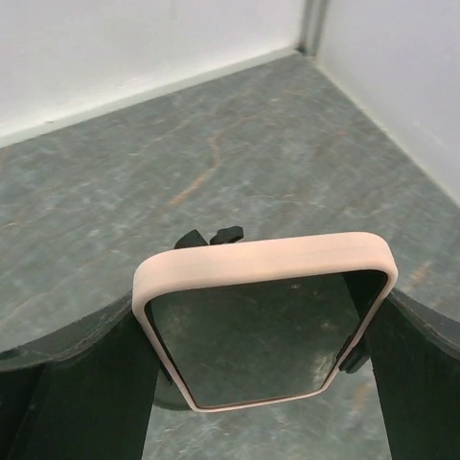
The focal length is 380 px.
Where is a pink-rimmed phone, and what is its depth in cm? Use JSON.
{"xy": [250, 325], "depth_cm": 11.8}
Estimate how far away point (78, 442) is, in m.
0.075
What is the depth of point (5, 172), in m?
0.409
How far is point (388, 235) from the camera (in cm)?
41.2
